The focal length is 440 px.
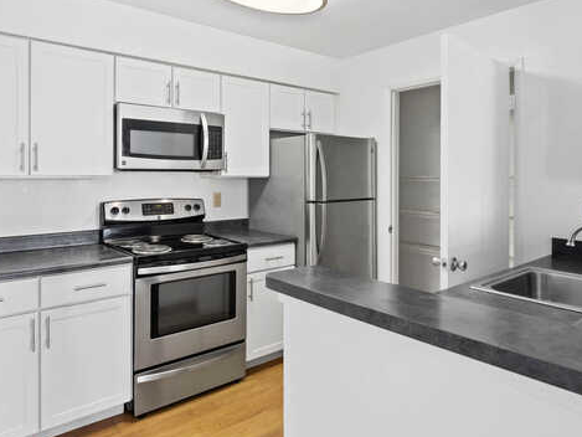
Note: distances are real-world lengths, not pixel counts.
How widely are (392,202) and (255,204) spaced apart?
1104mm

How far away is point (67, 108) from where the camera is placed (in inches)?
95.3

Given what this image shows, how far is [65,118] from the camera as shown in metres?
2.41

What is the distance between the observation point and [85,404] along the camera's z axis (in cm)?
222

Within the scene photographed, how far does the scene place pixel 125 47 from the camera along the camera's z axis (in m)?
2.61

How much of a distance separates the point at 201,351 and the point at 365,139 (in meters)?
1.99

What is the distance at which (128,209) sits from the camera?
2.89 metres

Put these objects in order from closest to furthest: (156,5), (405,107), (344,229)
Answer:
(156,5) → (344,229) → (405,107)

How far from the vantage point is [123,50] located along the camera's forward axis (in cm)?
260

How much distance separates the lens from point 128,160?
2636 mm

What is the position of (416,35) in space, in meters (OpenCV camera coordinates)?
(0.90, -1.33, 3.26)

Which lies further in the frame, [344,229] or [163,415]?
[344,229]

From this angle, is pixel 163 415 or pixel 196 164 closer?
pixel 163 415

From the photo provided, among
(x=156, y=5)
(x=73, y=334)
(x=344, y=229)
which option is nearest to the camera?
(x=73, y=334)

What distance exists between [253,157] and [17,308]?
73.0 inches

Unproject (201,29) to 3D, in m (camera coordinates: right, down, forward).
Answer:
(-0.61, -1.28, 2.96)

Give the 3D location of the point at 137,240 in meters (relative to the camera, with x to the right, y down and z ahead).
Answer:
(-1.04, 0.15, 2.91)

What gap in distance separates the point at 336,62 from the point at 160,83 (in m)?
1.70

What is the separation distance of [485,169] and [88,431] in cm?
250

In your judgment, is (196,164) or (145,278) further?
(196,164)

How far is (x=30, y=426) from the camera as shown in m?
2.05

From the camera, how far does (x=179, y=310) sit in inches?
101

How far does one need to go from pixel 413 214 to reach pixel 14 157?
330 centimetres
